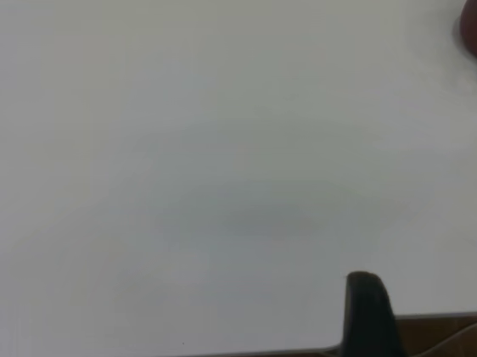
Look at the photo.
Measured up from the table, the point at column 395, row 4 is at 0.0 inches.
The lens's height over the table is 18.4 inches.
